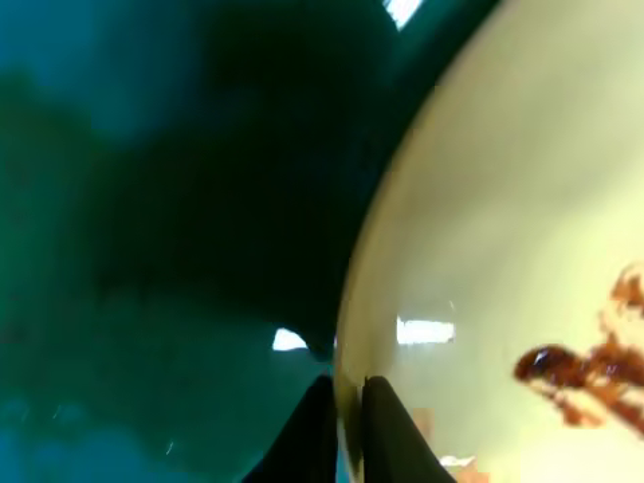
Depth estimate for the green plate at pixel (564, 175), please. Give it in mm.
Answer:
Looks like 90 mm.
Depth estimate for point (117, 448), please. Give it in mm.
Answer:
Looks like 118 mm.
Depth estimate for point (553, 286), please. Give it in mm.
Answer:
Looks like 98 mm.
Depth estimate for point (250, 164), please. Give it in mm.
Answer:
Looks like 91 mm.
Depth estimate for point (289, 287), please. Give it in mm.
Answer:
Looks like 101 mm.
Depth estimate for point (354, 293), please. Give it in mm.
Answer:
Looks like 96 mm.
